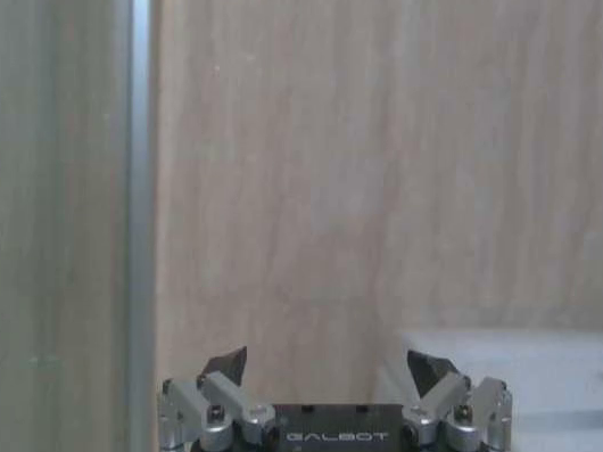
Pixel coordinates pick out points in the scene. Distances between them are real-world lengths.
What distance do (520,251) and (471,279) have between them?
10.5 centimetres

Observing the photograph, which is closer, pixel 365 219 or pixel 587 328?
pixel 365 219

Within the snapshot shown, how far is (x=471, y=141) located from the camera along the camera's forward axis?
0.63 metres

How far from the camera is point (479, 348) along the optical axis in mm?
478

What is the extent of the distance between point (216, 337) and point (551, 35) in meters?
0.70

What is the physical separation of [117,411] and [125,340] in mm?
74

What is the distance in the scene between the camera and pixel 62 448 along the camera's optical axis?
1.623 ft

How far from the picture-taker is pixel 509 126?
2.091ft

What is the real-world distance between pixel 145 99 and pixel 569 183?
73.2cm

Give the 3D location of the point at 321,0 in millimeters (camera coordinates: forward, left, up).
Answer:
(592, -32, 268)

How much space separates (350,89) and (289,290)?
264 millimetres

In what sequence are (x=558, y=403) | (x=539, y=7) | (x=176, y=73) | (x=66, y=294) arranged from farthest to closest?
(x=539, y=7) > (x=176, y=73) > (x=66, y=294) > (x=558, y=403)

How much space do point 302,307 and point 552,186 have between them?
0.49 meters

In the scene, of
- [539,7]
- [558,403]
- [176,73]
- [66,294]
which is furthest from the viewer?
[539,7]

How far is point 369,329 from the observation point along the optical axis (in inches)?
23.90

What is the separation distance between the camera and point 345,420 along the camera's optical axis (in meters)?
0.14

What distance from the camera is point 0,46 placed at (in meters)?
0.48

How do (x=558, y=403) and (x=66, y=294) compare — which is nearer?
(x=558, y=403)

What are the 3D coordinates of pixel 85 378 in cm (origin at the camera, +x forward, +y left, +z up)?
(49.8, 29.3, -15.6)

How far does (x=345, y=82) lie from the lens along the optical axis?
1.956 feet

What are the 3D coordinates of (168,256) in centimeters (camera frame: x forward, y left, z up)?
(56.5, 20.2, -3.6)

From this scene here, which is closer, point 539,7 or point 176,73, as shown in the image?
point 176,73

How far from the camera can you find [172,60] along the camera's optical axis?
56.3cm
